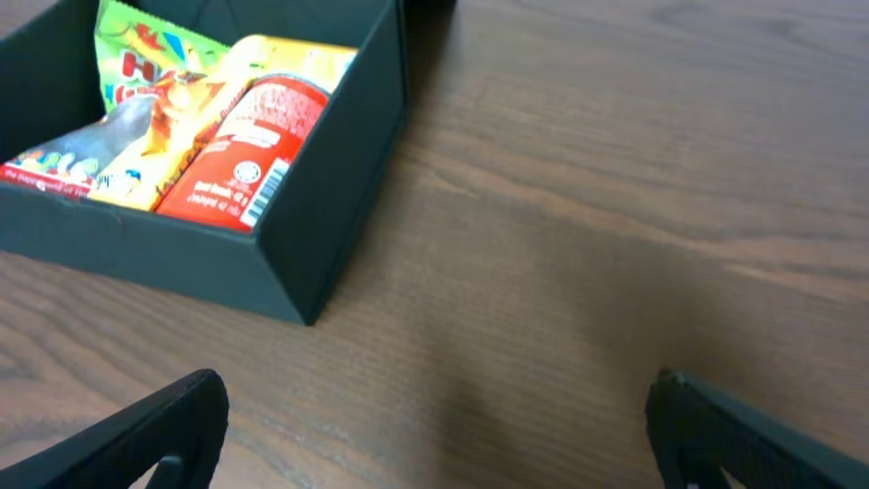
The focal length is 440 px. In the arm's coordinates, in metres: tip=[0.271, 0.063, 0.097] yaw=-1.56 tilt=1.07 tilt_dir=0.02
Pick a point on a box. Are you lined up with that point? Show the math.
Box: pixel (264, 272)
Spot straight below the gripper: (438, 482)
Gap right in the image ≈ -0.069 m
Gap up in the image ≈ 0.069 m
Image right, in the arm's axes = (cos(yaw), sin(yaw)) = (cos(-1.56), sin(-1.56)) = (0.011, -1.000)
Image up, in the arm's axes = (-sin(yaw), cos(yaw)) = (1.000, 0.011)
Move = gap right × image right + gap up × image up = -0.069 × (0.011, -1.000) + 0.069 × (1.000, 0.011) = (0.068, 0.070) m
New position = tip + move = (0.271, 0.063) + (0.068, 0.070) = (0.339, 0.133) m
Length of the move = √(0.068² + 0.070²) = 0.098 m
Lined up (within 0.02 m)? 0.098 ≥ 0.02, so no
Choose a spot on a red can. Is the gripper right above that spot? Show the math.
Red can: pixel (224, 189)
Spot straight below the gripper: (438, 482)
Gap right in the image ≈ -0.087 m
Gap up in the image ≈ 0.099 m
Image right, in the arm's axes = (cos(yaw), sin(yaw)) = (cos(-1.56), sin(-1.56)) = (0.011, -1.000)
Image up, in the arm's axes = (-sin(yaw), cos(yaw)) = (1.000, 0.011)
Move = gap right × image right + gap up × image up = -0.087 × (0.011, -1.000) + 0.099 × (1.000, 0.011) = (0.098, 0.088) m
New position = tip + move = (0.271, 0.063) + (0.098, 0.088) = (0.369, 0.151) m
Length of the move = √(0.098² + 0.088²) = 0.132 m
Lined up (within 0.02 m)? 0.132 ≥ 0.02, so no
